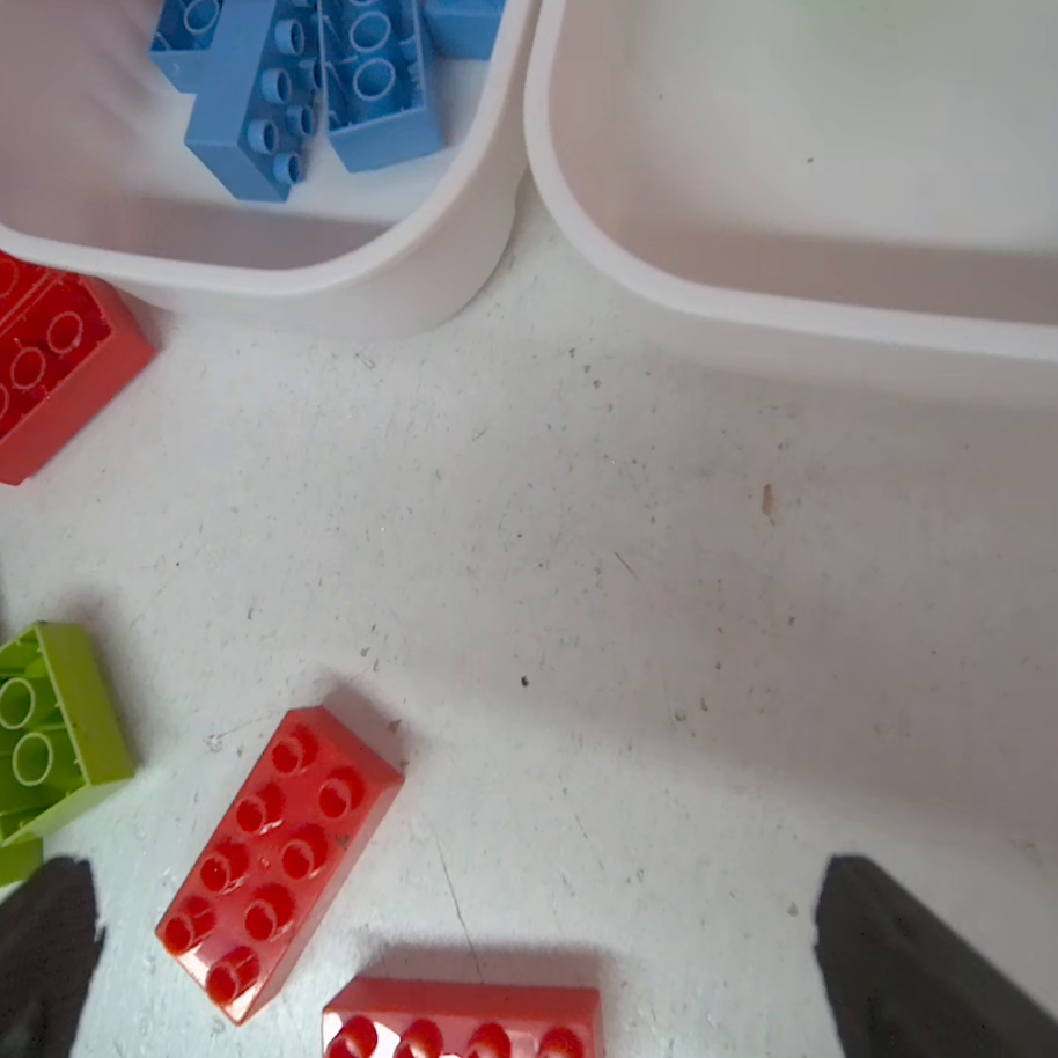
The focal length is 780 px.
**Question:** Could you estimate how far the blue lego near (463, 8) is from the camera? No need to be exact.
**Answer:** 231 millimetres.

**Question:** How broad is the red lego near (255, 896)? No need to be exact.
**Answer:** 34 millimetres.

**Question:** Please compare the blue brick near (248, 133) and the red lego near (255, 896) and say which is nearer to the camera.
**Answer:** The red lego.

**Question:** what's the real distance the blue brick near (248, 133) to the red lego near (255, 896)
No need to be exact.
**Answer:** 196 millimetres.

